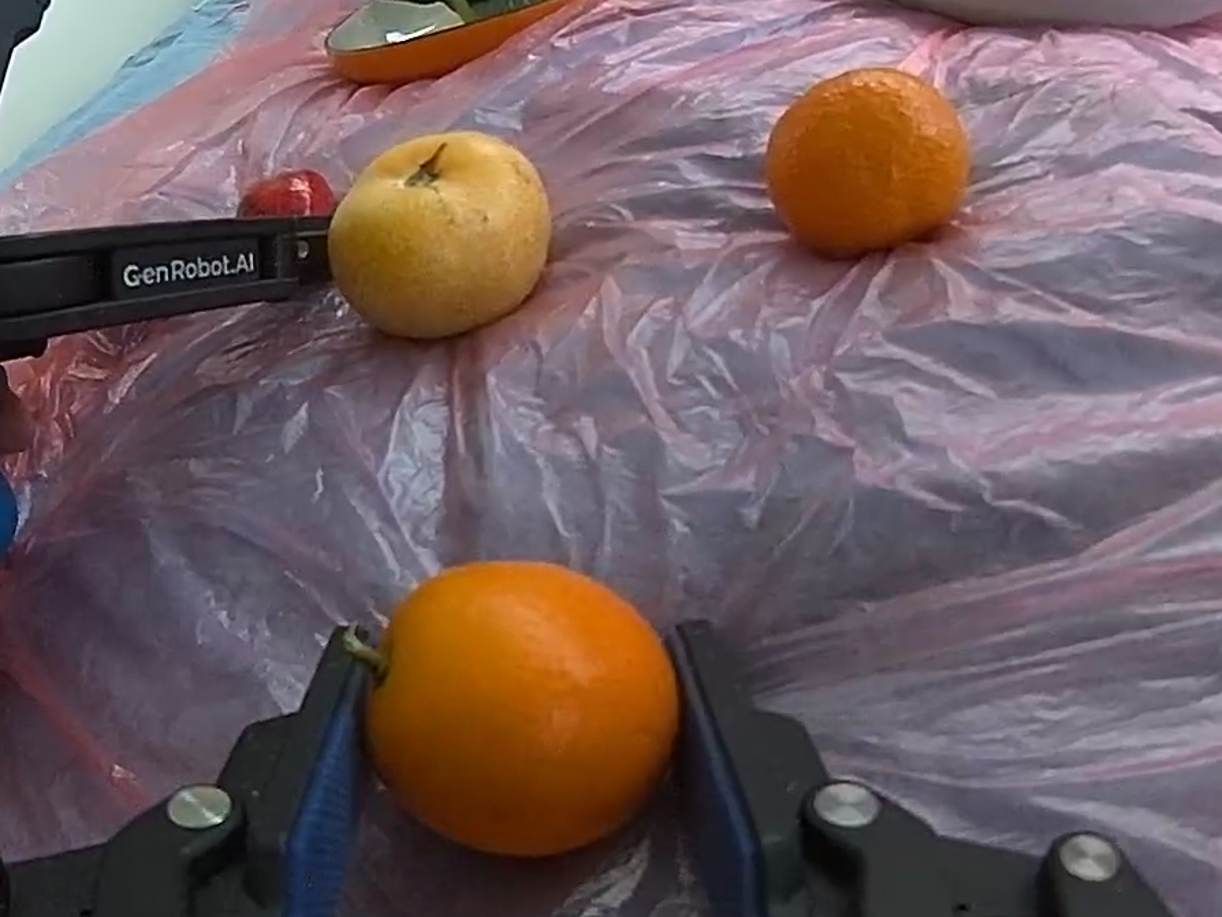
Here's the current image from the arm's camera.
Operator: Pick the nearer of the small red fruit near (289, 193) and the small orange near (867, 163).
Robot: the small orange
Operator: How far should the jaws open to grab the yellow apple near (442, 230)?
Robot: 5.1 cm
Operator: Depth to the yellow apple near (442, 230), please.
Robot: 17.7 cm
